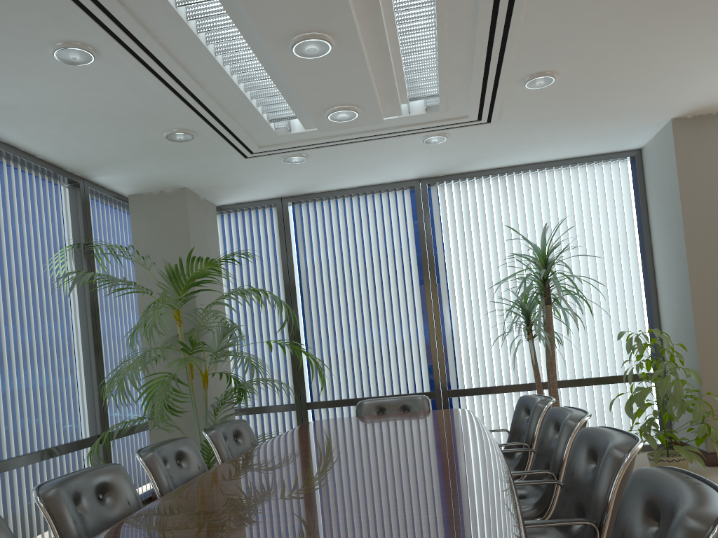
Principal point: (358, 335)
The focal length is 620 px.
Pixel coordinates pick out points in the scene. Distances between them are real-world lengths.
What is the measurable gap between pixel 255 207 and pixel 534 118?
10.3 ft

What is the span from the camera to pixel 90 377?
17.6 ft

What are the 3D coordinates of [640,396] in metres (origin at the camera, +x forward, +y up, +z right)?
(5.01, -0.50, 2.28)

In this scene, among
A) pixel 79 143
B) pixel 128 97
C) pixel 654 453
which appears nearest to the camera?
pixel 128 97

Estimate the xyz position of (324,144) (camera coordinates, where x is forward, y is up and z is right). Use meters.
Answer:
(5.16, 1.59, -0.29)

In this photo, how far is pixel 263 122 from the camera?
4567 millimetres

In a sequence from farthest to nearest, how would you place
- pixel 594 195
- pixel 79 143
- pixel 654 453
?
pixel 594 195
pixel 654 453
pixel 79 143

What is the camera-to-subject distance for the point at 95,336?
539cm

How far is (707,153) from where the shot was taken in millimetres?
5362

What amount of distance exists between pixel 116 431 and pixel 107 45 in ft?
9.89

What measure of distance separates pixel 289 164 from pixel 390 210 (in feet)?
4.87

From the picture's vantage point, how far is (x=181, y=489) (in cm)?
275

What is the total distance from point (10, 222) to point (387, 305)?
143 inches

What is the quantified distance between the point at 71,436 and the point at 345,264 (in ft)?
10.5

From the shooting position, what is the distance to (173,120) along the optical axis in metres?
4.38

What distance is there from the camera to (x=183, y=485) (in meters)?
2.83

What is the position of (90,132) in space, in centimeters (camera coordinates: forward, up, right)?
(446, 146, -194)

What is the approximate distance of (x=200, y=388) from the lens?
19.6ft

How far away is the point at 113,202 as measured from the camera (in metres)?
6.08

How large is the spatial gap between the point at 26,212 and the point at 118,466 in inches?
113

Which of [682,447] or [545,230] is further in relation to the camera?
[545,230]

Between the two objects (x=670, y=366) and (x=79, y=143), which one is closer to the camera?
(x=79, y=143)

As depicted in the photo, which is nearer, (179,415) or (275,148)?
(275,148)
